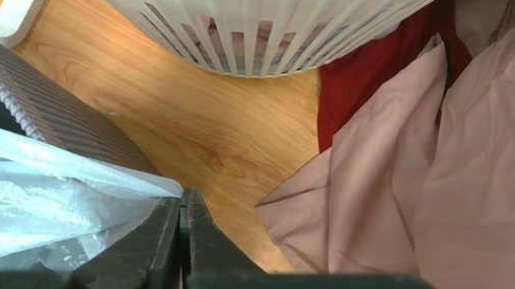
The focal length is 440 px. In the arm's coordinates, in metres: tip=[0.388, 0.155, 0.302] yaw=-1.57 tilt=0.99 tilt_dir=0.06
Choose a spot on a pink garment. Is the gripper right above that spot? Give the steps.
Pink garment: at (481, 202)
Spot straight below the gripper: (218, 196)
Error right in the picture ≈ 0.158 m
Error up in the picture ≈ -0.002 m
Picture right, in the arm's axes = (cos(yaw), sin(yaw)) = (cos(-1.57), sin(-1.57)) = (0.001, -1.000)
Picture up, in the arm's axes = (-sin(yaw), cos(yaw)) = (1.000, 0.001)
Move = error right × picture right + error up × picture up = 0.158 × (0.001, -1.000) + (-0.002) × (1.000, 0.001) = (-0.002, -0.158) m
Target = tip + move = (0.388, 0.155) + (-0.002, -0.158) = (0.386, -0.003) m
Length of the move = √((-0.002)² + (-0.158)²) = 0.158 m
Lined up (within 0.02 m)? 0.158 ≥ 0.02, so no
